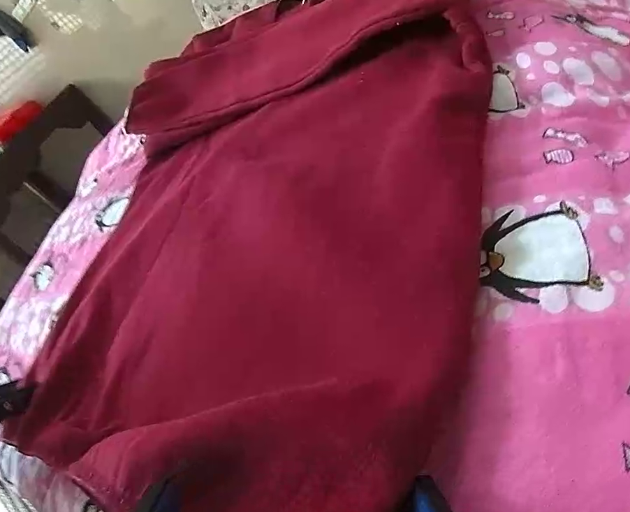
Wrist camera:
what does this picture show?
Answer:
a maroon garment laid out on a pink penguin-print bedspread, with bits of a gripper at the edges.
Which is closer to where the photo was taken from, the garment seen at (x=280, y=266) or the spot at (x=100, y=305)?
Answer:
the garment seen at (x=280, y=266)
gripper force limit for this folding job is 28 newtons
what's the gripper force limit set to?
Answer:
28 newtons
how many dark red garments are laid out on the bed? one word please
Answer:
one
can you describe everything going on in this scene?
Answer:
a dark red piece of clothing is spread out on a bed with a pink cover that has cartoon penguins on it. dark gripper tips show at the bottom and left edges, near the hem of the cloth. off to the upper left there's a pale floor, a dark wooden piece of furniture and something bright red.
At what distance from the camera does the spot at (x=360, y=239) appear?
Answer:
0.19 metres
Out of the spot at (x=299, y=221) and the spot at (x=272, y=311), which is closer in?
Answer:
the spot at (x=272, y=311)
